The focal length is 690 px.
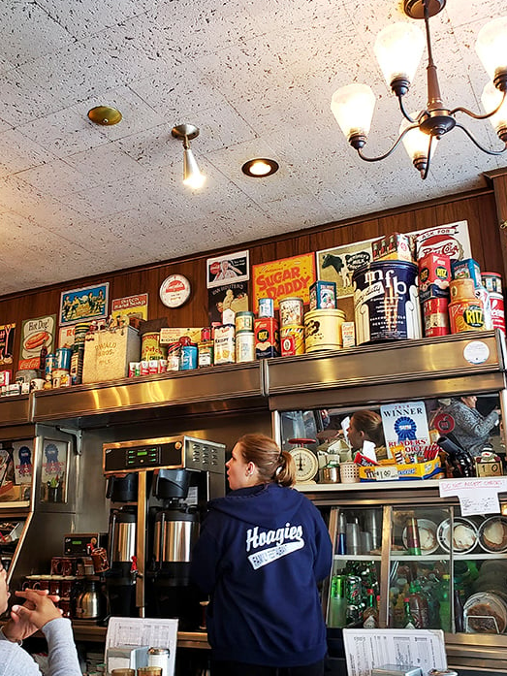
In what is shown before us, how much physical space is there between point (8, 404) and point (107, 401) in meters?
0.84

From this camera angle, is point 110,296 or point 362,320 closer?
point 362,320

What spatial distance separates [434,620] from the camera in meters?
3.15

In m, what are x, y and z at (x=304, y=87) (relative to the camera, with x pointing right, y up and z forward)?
(0.22, 1.08, 2.99)

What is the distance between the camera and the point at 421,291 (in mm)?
3564

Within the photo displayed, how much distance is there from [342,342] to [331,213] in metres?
0.95

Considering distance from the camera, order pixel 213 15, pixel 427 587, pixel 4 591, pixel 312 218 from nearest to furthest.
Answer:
pixel 4 591
pixel 213 15
pixel 427 587
pixel 312 218

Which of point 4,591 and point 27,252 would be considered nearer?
point 4,591

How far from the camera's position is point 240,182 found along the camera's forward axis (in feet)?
12.4

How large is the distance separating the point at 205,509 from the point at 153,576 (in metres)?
0.45

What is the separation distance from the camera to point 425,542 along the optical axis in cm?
332

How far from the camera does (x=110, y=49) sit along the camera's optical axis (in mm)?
2713

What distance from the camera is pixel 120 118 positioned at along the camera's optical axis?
3.15 metres

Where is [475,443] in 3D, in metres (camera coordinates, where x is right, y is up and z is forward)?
(1.08, -0.52, 3.39)

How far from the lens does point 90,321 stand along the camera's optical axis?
4.99 meters

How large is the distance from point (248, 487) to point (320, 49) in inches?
70.5

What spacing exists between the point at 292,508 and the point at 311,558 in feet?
0.70

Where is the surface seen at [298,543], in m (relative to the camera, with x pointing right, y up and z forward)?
(0.17, -0.80, 2.69)

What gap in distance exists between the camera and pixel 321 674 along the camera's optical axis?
259 centimetres

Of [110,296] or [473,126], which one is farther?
[110,296]

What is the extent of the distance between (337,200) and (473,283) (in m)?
1.01

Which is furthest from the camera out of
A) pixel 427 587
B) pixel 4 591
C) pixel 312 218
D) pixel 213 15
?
pixel 312 218

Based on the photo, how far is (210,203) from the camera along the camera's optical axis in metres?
4.01
